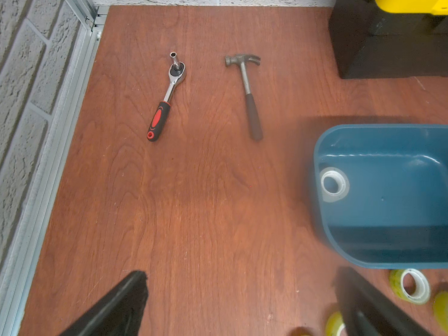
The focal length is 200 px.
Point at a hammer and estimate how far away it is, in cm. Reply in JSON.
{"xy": [238, 59], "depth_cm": 38.1}
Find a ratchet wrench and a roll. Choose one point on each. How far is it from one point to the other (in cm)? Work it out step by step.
Ratchet wrench: pixel (178, 68), depth: about 37.1 cm
Roll: pixel (419, 297), depth: about 25.5 cm
Offset across the image: about 46.8 cm
Depth offset = 37.1 - 25.5 = 11.6 cm
Straight-line distance = sqrt(offset across the image^2 + depth offset^2) = sqrt(46.8^2 + 11.6^2) = 48.2 cm
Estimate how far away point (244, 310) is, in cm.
26.2
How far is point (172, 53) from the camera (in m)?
0.353
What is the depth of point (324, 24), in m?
0.434
